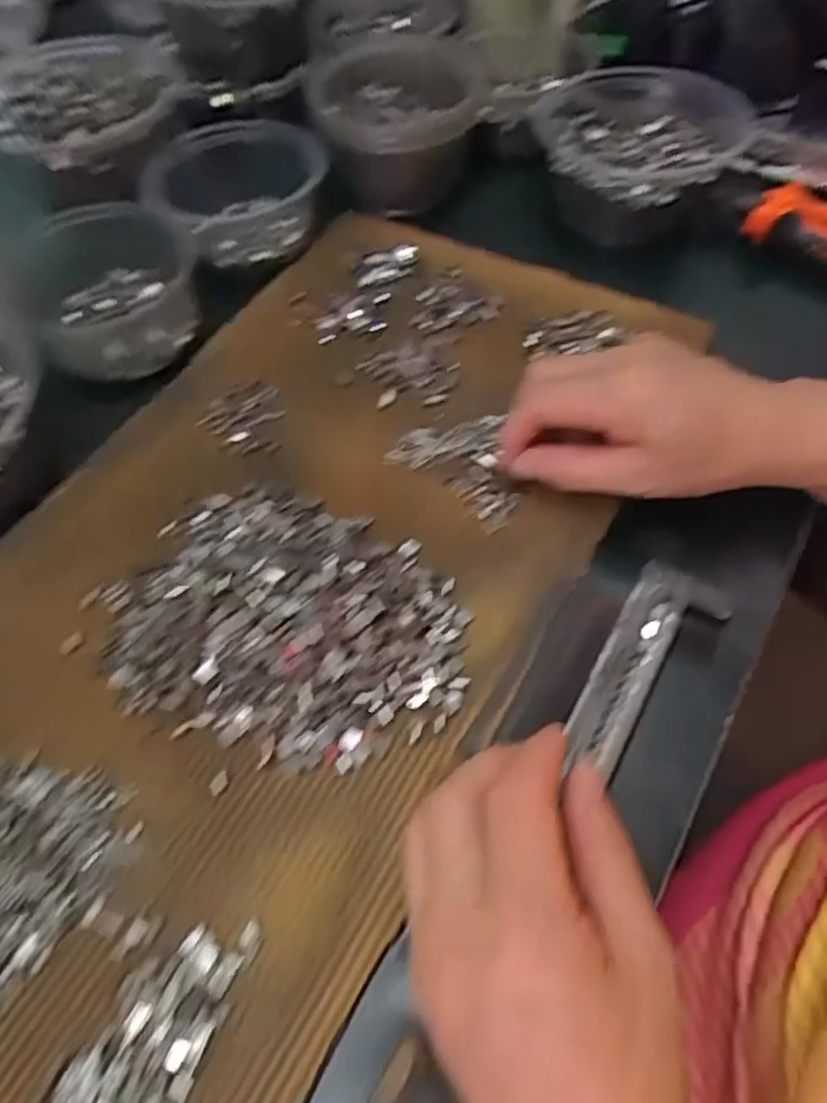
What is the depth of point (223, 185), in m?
0.42
